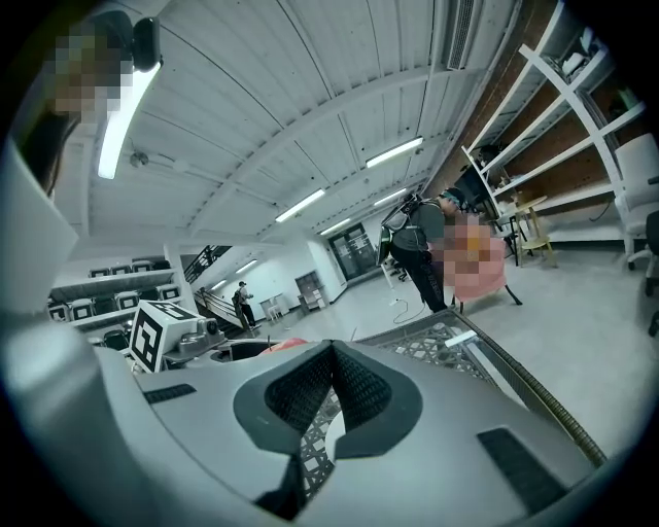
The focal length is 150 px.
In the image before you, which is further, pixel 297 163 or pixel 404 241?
pixel 297 163

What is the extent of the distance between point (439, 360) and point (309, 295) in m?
5.008

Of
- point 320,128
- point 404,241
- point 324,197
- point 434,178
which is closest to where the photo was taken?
point 404,241

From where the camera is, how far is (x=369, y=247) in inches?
209.75

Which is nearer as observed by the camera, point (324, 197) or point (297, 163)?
point (297, 163)

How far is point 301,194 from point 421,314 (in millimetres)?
3454

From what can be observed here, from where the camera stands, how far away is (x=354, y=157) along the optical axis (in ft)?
9.527

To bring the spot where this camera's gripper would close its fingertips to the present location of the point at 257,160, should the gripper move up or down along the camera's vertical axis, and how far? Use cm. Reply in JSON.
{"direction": "up", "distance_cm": 150.3}

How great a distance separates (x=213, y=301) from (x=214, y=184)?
503.4cm

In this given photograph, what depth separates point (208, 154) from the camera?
4.850ft

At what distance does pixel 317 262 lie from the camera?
4997 mm

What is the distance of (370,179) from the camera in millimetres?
4042

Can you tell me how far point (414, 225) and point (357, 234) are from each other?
420.0cm

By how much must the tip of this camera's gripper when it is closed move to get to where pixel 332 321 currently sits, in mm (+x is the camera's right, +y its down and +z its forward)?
(32, 1186, 3106)

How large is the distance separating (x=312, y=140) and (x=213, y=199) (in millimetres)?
1903

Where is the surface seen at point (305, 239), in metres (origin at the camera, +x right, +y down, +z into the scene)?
(-0.823, -0.792, 4.917)

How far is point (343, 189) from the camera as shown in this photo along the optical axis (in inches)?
160.65

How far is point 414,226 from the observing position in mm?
1243

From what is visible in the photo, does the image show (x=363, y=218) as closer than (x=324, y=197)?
No

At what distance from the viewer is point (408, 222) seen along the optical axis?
50.28 inches

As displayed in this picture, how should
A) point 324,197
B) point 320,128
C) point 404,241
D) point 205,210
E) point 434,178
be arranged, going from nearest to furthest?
1. point 404,241
2. point 320,128
3. point 205,210
4. point 324,197
5. point 434,178

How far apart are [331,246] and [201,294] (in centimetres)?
563.9

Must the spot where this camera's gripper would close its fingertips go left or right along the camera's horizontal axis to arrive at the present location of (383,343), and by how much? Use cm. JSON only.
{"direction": "right", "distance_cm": 17.0}

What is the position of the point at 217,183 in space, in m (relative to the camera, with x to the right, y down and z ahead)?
(-1.831, -1.301, 2.026)

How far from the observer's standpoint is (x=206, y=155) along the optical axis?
1.473 meters

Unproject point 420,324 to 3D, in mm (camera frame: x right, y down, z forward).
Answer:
(278, 189, 426)

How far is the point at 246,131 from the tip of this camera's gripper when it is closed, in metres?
2.442
